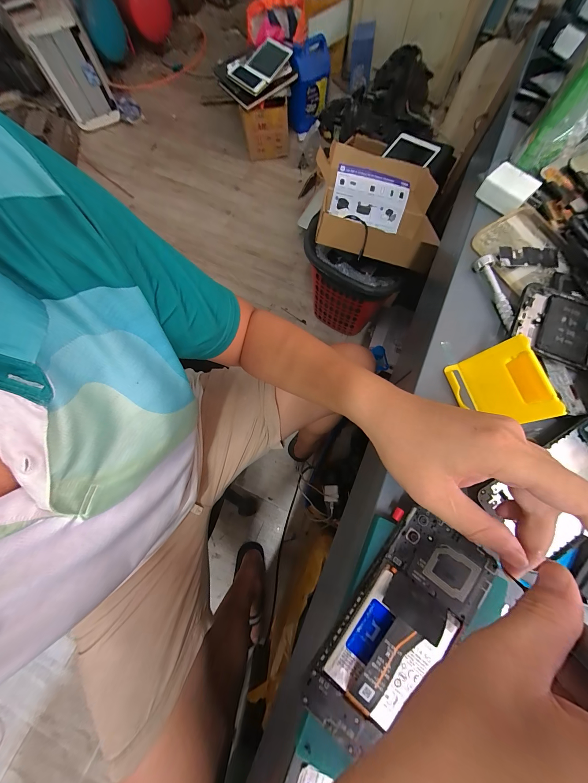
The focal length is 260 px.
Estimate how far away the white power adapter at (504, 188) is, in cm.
30.4
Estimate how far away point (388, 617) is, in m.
0.18
